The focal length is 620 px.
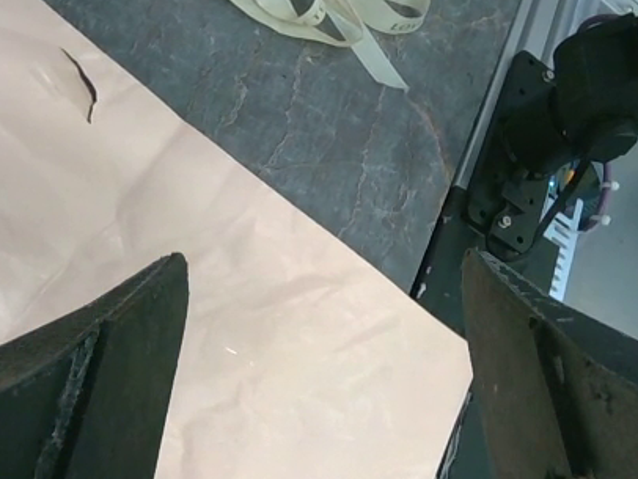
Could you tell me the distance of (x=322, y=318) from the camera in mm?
416

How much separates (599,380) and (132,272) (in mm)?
333

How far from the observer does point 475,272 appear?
139 mm

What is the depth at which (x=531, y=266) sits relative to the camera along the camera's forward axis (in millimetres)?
509

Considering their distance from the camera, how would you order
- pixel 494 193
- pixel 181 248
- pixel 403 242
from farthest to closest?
pixel 494 193
pixel 403 242
pixel 181 248

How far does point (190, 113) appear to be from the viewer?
1.375ft

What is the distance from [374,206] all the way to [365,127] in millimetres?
65

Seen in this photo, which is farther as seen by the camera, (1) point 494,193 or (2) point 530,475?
(1) point 494,193

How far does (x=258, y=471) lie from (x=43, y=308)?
157 millimetres

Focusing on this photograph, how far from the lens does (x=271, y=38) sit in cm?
46.3

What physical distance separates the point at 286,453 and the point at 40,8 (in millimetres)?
306

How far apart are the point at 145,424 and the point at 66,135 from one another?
288mm

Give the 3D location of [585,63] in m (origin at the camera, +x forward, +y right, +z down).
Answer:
(0.424, 0.189, -0.125)

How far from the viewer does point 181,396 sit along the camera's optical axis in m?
0.37

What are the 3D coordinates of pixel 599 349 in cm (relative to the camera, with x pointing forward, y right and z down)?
(8.9, 4.1, 1.6)

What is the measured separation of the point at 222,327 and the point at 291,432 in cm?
7.8

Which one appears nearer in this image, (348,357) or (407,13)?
(348,357)

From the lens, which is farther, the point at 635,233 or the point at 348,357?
the point at 635,233

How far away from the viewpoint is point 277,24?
0.46 m

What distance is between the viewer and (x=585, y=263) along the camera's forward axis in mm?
541

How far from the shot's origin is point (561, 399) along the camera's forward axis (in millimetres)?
89

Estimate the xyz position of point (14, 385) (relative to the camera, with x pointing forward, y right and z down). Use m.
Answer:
(0.076, -0.036, 0.017)

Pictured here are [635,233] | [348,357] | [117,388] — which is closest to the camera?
[117,388]
